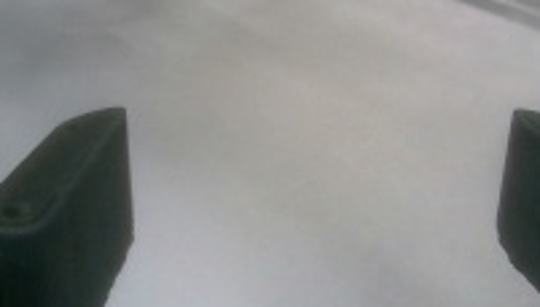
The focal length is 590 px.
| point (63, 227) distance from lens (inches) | 3 |
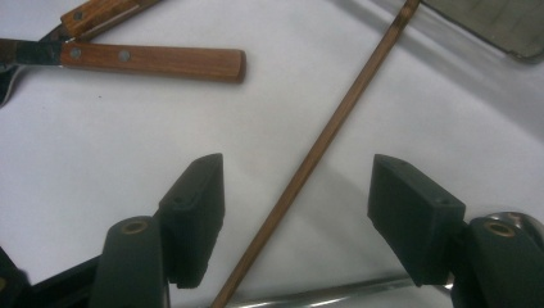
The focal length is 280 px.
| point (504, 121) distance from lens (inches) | 5 |
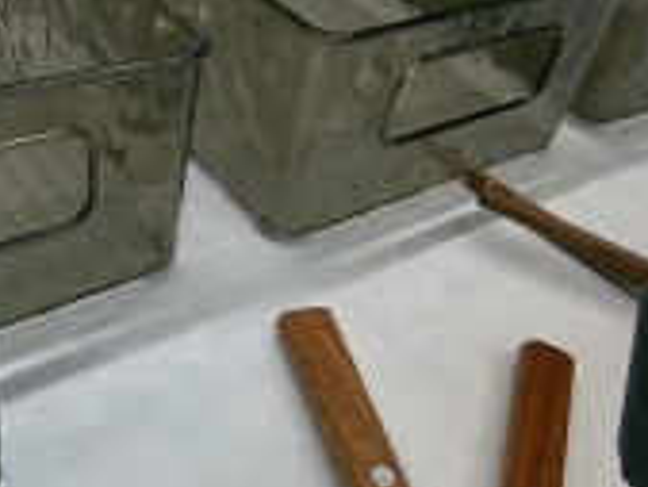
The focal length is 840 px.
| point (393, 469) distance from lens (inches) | 8 |
